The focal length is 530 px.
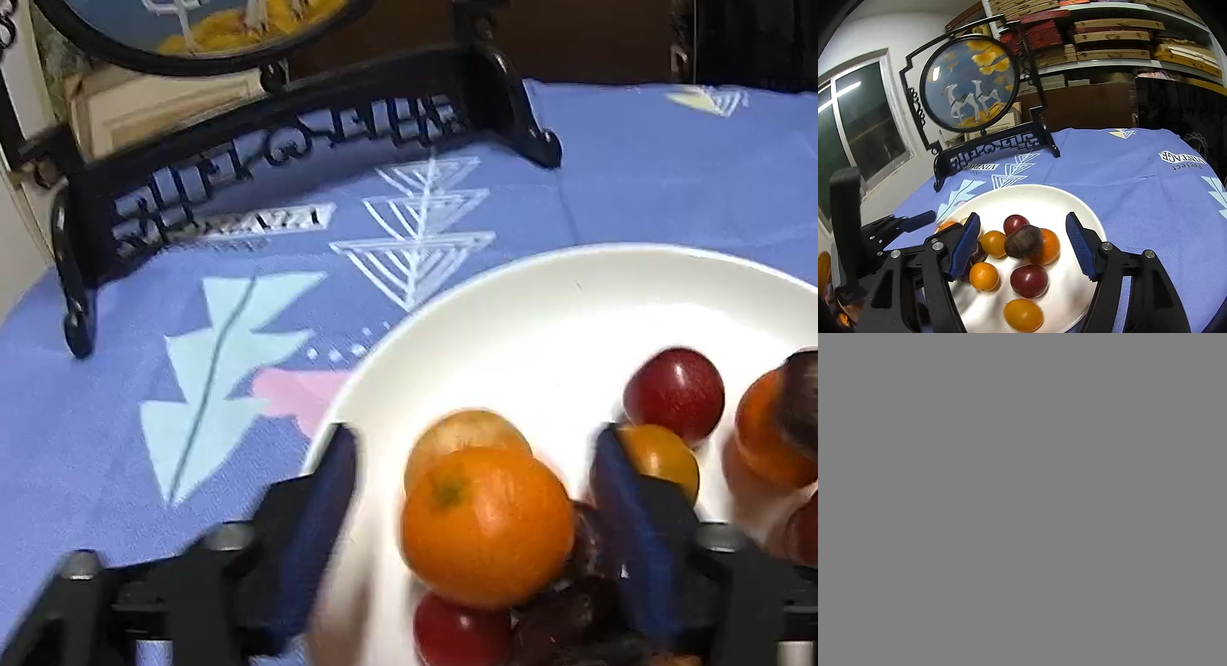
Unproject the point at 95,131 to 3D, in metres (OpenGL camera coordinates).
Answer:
(-0.830, 0.494, -1.116)

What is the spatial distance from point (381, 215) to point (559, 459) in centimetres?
23.0

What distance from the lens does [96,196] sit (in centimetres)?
32.4

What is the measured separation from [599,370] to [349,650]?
15.2 cm

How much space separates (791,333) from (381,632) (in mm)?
212

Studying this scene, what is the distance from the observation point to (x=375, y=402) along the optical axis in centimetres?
19.6

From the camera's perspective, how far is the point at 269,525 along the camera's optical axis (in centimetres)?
8.7

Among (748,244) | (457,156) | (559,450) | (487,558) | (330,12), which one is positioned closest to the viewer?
(487,558)

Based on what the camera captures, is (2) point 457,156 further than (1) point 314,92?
Yes

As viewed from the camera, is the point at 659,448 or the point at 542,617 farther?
the point at 659,448

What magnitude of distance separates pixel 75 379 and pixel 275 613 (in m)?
0.292

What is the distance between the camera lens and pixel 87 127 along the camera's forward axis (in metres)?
1.111

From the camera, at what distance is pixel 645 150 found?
38.7cm

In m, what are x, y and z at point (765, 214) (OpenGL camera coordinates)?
(0.242, 0.079, -0.294)

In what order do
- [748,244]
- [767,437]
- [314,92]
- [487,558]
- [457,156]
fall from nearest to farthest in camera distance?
[487,558] < [767,437] < [748,244] < [314,92] < [457,156]

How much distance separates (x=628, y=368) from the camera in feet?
0.704

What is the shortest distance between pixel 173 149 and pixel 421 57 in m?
0.201

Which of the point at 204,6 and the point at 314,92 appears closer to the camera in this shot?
the point at 204,6

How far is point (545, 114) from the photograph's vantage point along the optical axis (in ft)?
1.535

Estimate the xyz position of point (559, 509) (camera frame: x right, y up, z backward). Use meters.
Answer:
(0.035, -0.043, -0.119)

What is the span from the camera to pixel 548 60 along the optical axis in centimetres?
97.2

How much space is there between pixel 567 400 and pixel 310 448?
0.111 meters

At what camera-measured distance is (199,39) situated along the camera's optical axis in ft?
0.979
